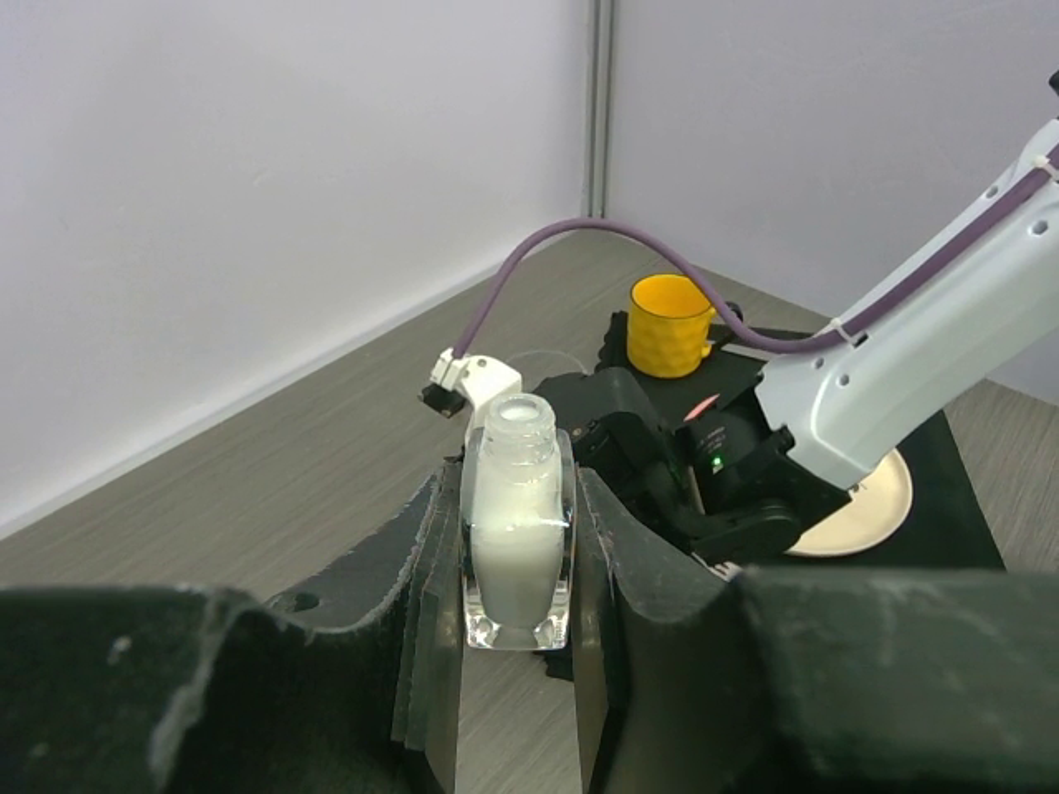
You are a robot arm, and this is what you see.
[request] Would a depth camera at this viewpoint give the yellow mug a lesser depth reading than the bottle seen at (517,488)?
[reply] no
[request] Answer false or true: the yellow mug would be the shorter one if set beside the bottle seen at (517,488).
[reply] false
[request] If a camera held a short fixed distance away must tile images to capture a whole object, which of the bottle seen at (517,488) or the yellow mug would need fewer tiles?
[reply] the bottle
